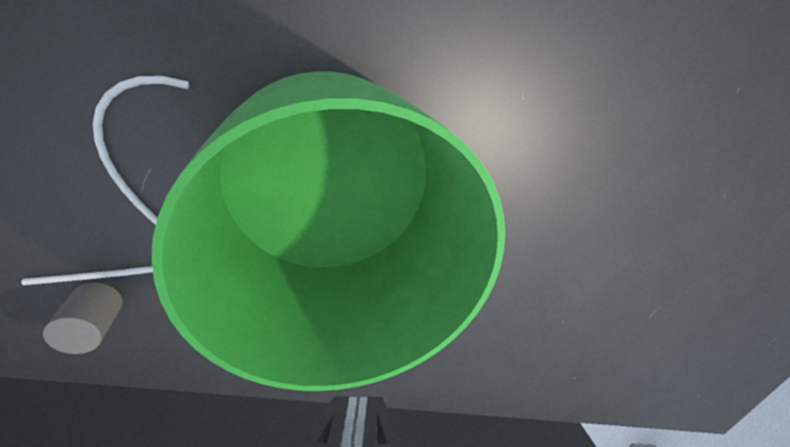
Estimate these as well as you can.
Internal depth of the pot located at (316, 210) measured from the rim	4.7 inches
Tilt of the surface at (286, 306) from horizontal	87°
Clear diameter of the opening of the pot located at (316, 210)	6.6 inches
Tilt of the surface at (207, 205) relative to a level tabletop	86°
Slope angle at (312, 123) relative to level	0°
